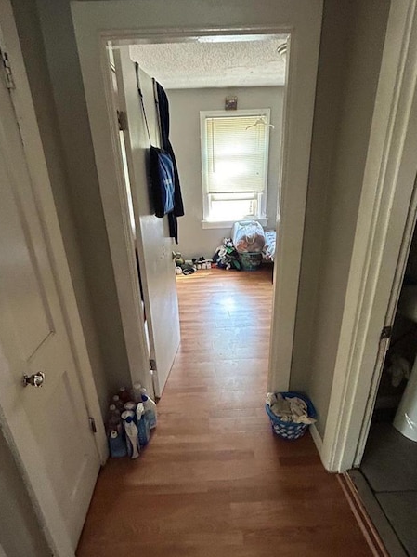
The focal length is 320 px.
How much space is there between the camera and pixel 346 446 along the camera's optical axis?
1484mm

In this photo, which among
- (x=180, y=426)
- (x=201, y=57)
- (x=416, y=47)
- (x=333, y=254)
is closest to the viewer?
(x=416, y=47)

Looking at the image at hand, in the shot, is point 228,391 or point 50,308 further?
point 228,391

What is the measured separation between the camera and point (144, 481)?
1518mm

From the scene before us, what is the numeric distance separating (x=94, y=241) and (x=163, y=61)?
6.98 feet

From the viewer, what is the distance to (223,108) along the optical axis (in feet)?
14.8

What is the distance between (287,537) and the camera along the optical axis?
4.12ft

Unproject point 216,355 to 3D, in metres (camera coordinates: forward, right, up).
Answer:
(2.55, 0.07, -0.64)

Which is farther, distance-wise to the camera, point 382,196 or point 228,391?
point 228,391

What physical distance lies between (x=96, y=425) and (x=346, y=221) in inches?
59.6

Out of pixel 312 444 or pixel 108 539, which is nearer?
pixel 108 539

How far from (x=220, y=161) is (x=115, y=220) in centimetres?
350

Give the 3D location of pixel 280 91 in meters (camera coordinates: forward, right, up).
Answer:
(4.47, 0.94, 2.43)

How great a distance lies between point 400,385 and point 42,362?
1.95 m

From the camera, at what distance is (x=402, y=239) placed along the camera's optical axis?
3.85 feet

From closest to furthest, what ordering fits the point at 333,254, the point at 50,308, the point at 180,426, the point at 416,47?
1. the point at 416,47
2. the point at 50,308
3. the point at 333,254
4. the point at 180,426

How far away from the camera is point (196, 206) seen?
4881 mm

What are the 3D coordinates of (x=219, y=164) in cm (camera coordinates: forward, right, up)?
(472, 15, 160)

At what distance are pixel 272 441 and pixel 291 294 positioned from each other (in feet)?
2.77

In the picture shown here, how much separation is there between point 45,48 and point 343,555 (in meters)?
2.33

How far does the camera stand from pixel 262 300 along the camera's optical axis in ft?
11.8

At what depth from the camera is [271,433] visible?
1.79m

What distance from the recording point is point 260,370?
2.34 m
